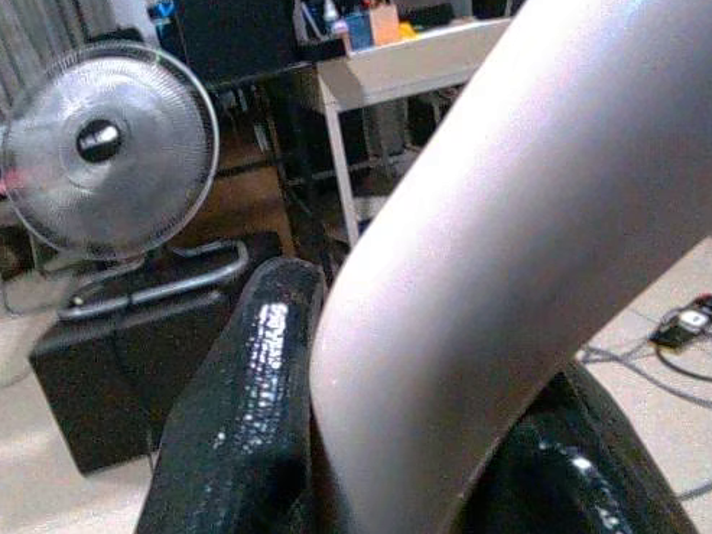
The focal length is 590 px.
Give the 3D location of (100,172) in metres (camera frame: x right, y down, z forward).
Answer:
(-0.460, -0.170, 1.016)

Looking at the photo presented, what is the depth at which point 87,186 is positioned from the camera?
101.9cm

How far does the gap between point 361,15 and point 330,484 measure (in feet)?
4.475

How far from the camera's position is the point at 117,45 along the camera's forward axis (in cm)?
105.2

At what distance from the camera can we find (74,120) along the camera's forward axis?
3.313ft

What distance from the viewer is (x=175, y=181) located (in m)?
1.031

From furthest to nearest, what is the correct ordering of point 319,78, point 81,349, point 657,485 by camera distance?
point 319,78 → point 81,349 → point 657,485

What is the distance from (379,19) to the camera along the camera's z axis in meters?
1.303

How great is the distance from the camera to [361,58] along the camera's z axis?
126.2cm

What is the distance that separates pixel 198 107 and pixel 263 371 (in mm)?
1064

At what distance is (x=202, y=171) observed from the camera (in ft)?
3.393

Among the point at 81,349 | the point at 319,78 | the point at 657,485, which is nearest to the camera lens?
the point at 657,485

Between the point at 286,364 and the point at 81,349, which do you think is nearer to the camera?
the point at 286,364

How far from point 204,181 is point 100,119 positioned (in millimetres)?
217

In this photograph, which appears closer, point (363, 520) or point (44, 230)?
point (363, 520)

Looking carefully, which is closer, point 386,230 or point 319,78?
point 386,230

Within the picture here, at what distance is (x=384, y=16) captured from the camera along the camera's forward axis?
1.304 metres

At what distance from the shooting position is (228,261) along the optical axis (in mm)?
1124

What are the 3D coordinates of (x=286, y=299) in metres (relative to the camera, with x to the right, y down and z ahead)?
(-0.009, 0.004, 0.076)

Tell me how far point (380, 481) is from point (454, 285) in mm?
22

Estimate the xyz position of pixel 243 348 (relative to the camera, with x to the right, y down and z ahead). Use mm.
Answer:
(-12, 9, 64)

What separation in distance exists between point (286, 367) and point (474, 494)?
0.025 meters

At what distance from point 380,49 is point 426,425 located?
4.282 ft
